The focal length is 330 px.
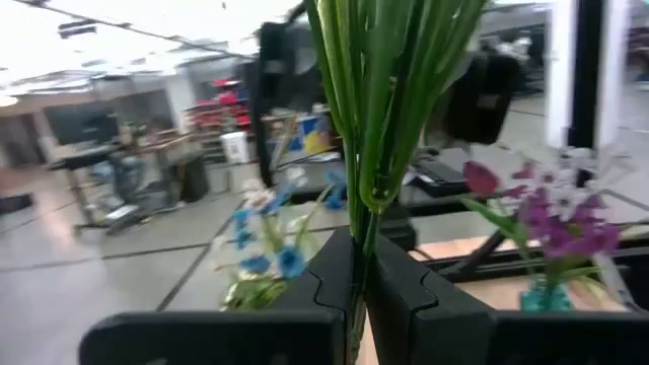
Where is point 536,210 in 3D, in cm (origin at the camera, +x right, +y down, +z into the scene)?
(23.8, 2.8, 37.1)

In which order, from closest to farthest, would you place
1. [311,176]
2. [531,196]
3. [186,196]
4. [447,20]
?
[447,20] → [531,196] → [311,176] → [186,196]

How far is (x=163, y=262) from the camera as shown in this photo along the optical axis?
2896mm

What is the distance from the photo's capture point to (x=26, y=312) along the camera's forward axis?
240.2 cm

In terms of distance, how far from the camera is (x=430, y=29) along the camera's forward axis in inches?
2.78

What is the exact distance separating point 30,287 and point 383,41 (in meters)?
3.826

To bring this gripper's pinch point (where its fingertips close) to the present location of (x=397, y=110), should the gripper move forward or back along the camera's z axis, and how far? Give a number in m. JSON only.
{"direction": "back", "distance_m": 0.030}

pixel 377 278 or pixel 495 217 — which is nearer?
pixel 377 278

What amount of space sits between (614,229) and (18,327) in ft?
10.567

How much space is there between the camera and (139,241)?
3393 mm

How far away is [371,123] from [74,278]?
3628mm

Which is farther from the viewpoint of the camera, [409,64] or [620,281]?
[620,281]

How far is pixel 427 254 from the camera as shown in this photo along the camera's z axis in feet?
2.667

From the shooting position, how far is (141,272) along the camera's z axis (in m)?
2.765

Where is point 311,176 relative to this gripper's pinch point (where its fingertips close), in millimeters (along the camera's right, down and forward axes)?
(-64, -48, 1018)

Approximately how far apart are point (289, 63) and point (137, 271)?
3124mm

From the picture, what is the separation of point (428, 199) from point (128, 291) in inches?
98.46

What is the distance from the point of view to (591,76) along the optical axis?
550 millimetres

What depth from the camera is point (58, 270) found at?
3038 mm

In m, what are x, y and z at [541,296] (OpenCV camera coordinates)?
(0.308, 0.161, 0.470)

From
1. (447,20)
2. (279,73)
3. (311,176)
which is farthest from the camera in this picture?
(311,176)

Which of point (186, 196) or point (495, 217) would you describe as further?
point (186, 196)

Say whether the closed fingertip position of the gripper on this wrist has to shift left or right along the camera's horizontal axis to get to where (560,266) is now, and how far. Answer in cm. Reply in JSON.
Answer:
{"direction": "right", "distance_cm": 28.7}

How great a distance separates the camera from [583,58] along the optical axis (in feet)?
1.777

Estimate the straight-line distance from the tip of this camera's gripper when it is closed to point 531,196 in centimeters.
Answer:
35.9

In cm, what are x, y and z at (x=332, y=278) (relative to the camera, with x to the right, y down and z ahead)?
(0.1, 2.0, 7.0)

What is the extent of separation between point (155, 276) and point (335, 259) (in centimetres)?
304.2
